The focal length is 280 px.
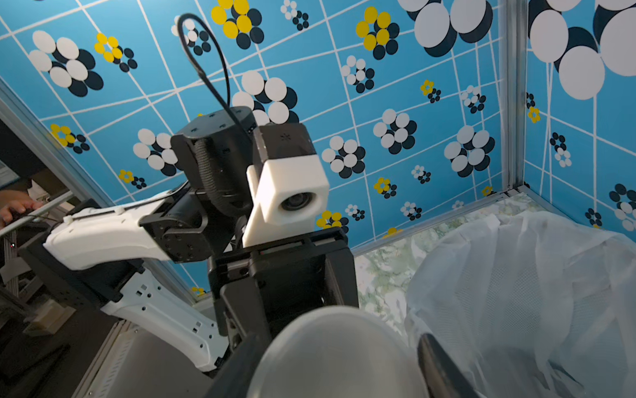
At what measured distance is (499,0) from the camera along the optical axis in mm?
541

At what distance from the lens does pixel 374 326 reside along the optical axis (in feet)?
0.269

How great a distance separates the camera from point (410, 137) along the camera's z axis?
0.674m

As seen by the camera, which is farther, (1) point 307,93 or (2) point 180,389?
(2) point 180,389

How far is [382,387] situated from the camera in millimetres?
77

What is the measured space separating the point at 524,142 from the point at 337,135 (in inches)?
18.60

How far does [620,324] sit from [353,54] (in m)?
0.559

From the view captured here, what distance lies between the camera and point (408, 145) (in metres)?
0.683

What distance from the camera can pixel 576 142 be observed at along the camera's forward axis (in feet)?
1.717

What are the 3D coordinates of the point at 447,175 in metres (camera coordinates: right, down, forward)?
(0.357, -0.059, 0.737)

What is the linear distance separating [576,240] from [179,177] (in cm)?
73.0

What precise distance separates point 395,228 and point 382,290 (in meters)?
0.221

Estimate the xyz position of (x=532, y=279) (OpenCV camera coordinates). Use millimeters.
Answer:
(278, 97, 345)

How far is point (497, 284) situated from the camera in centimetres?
36.7

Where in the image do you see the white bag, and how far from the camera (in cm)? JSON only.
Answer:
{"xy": [562, 314], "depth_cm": 34.3}

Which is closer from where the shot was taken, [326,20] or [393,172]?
[326,20]

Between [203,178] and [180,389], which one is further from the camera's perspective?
[180,389]

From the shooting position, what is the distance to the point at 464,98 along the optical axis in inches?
25.02
